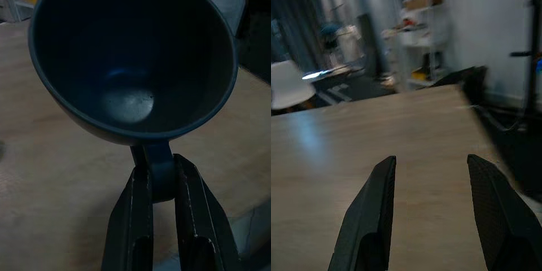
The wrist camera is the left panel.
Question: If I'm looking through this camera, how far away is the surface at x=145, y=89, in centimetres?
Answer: It's about 14.7 centimetres away.

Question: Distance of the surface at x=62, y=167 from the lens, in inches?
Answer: Maybe 9.1 inches.

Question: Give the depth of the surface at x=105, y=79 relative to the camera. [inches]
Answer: The surface at x=105, y=79 sits about 5.7 inches away.

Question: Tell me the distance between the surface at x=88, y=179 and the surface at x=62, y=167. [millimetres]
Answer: Around 31 millimetres, point to point.

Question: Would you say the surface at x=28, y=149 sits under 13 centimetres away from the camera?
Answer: No

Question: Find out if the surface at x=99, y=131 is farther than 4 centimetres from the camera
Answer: Yes

